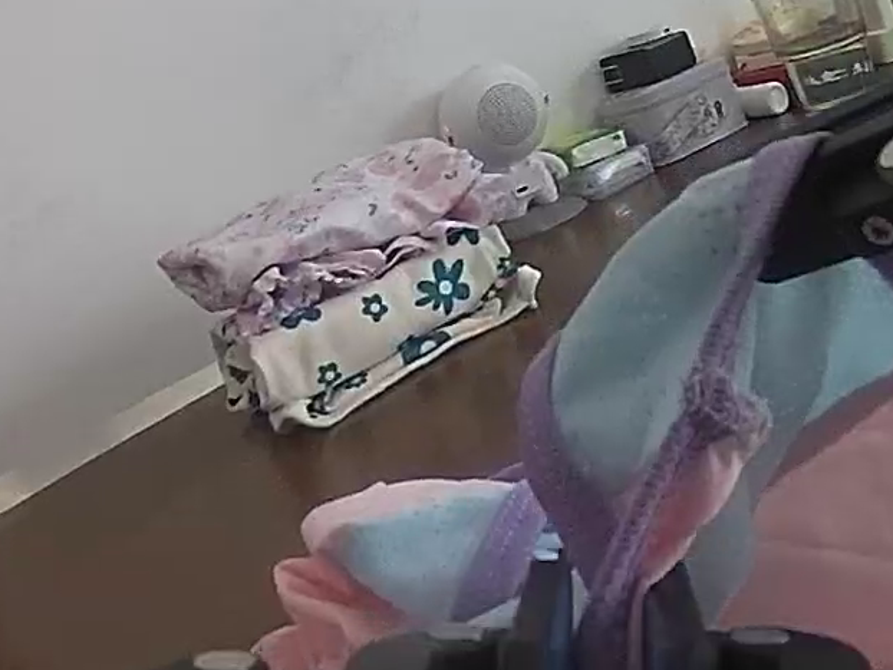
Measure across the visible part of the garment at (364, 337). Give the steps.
True size ≈ 20.1 cm
Endpoints: (226, 393), (532, 269)
Size in the image = √((532 − 226)² + (393 − 269)²) = 330 px
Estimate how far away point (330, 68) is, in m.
0.78
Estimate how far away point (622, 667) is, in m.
0.12
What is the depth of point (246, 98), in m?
0.75
